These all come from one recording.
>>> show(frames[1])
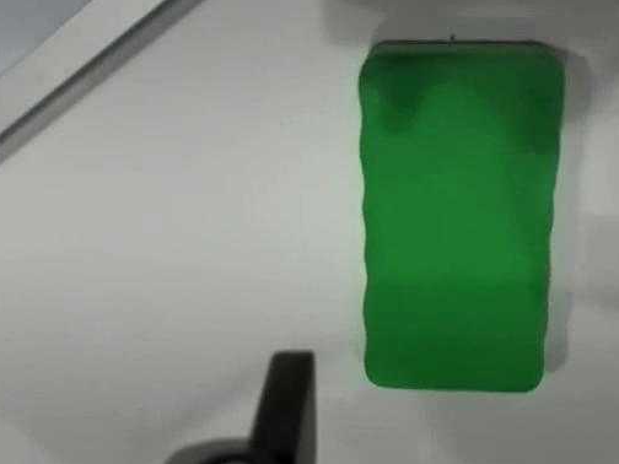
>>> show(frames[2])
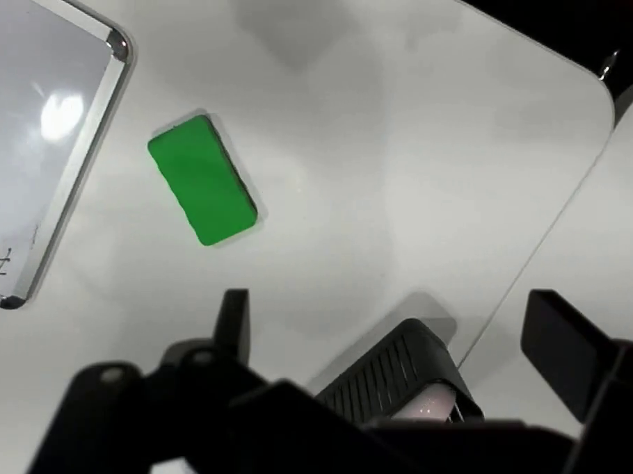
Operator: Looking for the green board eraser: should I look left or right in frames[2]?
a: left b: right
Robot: a
